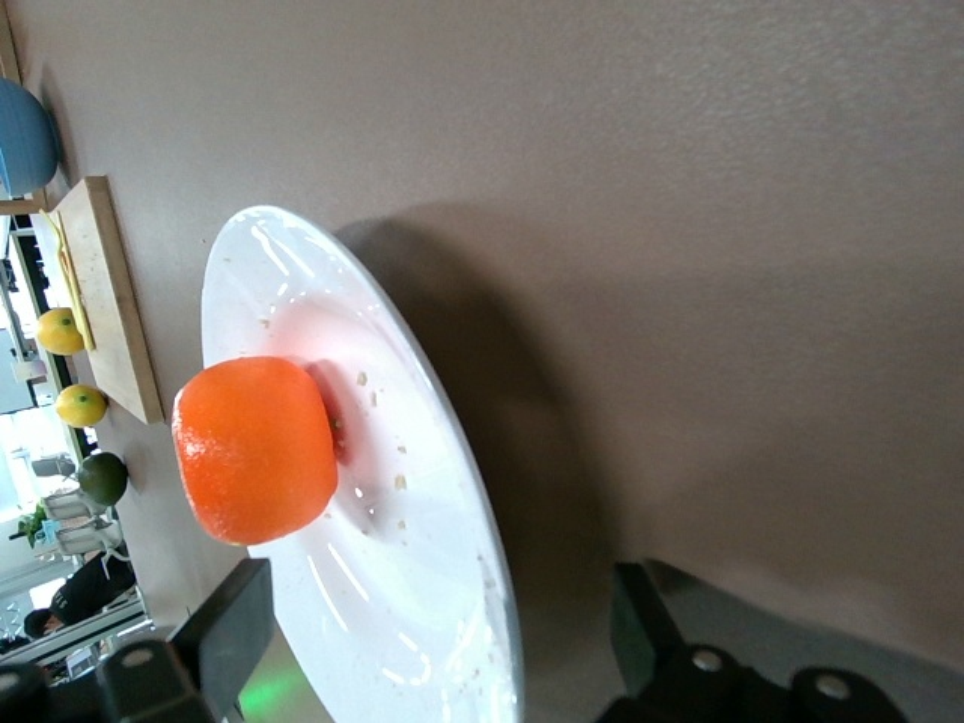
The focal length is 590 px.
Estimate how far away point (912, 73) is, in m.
0.085
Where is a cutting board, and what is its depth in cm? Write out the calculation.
Position in the image: (122, 368)
Edges: (77, 186), (131, 413)
Apparent span = sqrt((131 - 77)^2 + (413 - 186)^2) = 233 px
Actual span: about 22.9 cm
Distance from the camera = focal length * actual span / apparent span = 590 * 22.9 / 233 = 58.0 cm
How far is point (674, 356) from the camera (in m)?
0.126
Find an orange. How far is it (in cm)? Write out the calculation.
Position in the image: (252, 430)
Edges: (233, 361), (277, 536)
Apparent span = sqrt((277 - 233)^2 + (536 - 361)^2) = 180 px
Actual span: about 6.8 cm
Distance from the camera = focal length * actual span / apparent span = 590 * 6.8 / 180 = 22.3 cm
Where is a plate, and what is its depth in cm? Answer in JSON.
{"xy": [396, 616], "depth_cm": 23.0}
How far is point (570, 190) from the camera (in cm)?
13.7
